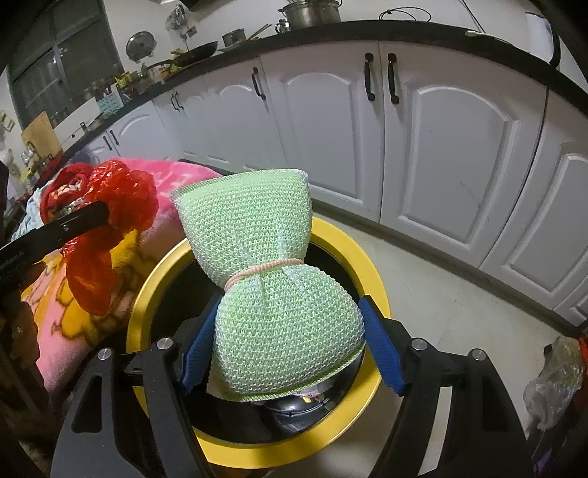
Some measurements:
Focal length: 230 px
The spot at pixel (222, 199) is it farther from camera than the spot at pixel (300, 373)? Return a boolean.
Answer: true
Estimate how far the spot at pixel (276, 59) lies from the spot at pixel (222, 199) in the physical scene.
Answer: 0.649 m
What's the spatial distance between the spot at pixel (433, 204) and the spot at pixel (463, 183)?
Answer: 0.122 m
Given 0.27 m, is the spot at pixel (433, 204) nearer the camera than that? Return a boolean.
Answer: false
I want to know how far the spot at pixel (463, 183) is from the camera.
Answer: 0.425 m
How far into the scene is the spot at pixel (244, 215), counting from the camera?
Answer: 0.112 m
